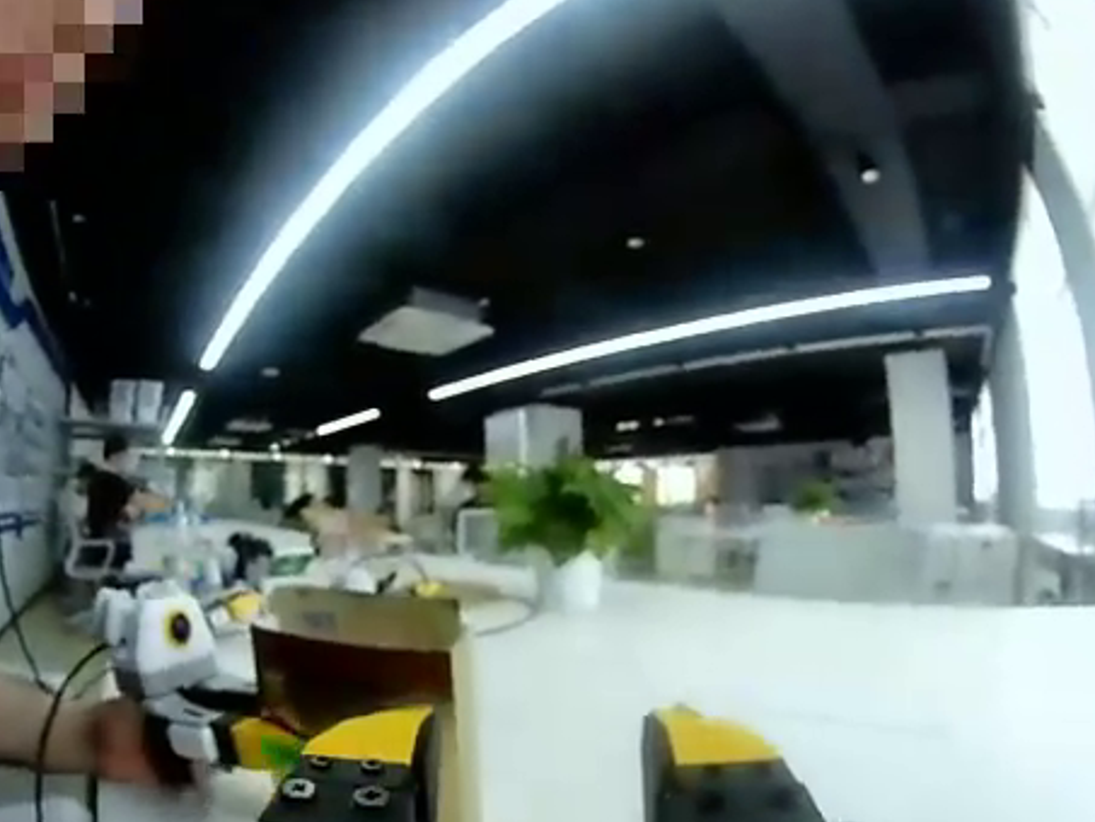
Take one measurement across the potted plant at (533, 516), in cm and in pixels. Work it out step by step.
Actual span ≈ 29.0 cm
Edges: (481, 489), (608, 555)
Apparent span = √((608 - 481)² + (555 - 489)²) = 143 px
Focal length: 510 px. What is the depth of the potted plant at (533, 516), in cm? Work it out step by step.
Distance from the camera = focal length · actual span / apparent span = 510 · 29.0 / 143 = 103.4 cm
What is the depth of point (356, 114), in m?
1.995
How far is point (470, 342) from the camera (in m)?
4.596
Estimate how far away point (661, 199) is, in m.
2.760
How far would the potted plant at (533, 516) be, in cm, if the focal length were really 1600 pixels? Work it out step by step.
Distance from the camera = focal length · actual span / apparent span = 1600 · 29.0 / 143 = 324.5 cm
